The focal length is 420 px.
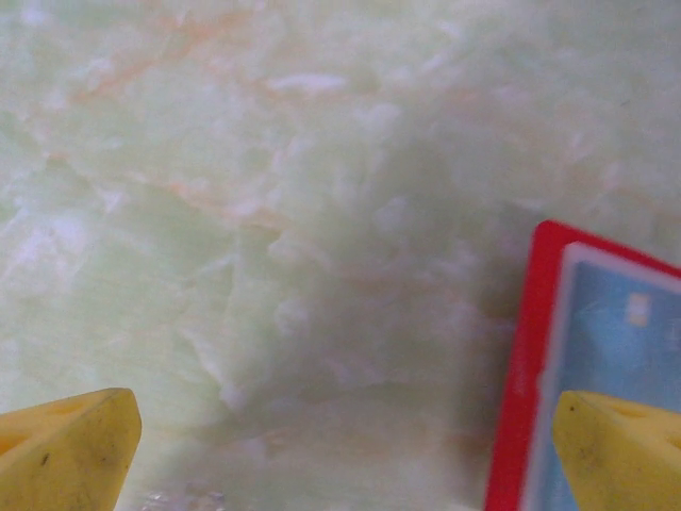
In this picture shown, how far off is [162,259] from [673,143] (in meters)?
0.21

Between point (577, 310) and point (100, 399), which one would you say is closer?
point (100, 399)

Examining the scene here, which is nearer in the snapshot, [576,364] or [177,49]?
[576,364]

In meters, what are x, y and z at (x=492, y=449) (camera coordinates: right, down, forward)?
(0.053, 0.068, 0.146)

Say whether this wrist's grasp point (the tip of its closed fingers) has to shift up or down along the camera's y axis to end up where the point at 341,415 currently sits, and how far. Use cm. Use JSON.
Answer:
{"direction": "down", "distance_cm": 2.6}

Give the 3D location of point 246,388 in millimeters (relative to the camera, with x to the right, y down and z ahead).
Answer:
(-32, 46, 143)

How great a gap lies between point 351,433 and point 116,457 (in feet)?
0.26

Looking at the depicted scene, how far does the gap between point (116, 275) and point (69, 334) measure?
0.98 inches

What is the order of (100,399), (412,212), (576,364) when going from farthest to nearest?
1. (412,212)
2. (576,364)
3. (100,399)

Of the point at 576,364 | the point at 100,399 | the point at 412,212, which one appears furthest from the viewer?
the point at 412,212

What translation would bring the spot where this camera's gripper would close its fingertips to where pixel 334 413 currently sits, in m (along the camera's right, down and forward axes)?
(-0.003, 0.025, 0.049)

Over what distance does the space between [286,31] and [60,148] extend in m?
0.10

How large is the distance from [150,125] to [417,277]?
0.12 meters

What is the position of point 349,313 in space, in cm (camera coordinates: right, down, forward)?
(0.3, 2.1, 15.0)

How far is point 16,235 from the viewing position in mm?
146

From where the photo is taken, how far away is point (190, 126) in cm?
15.8

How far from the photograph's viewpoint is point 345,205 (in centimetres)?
15.7

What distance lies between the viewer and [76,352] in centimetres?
14.1

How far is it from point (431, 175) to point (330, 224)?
0.145ft

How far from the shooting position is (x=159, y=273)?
0.483 feet

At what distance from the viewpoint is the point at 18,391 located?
0.14 m

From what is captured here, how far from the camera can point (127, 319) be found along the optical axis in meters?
0.14

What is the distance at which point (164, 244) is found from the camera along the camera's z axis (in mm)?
149

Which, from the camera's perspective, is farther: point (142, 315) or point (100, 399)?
point (142, 315)

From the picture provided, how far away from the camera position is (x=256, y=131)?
0.16 m

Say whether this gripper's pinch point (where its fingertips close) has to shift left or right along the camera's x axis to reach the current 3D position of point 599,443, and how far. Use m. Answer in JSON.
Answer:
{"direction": "right", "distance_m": 0.048}

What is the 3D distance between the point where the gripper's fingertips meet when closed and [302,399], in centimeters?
5.4
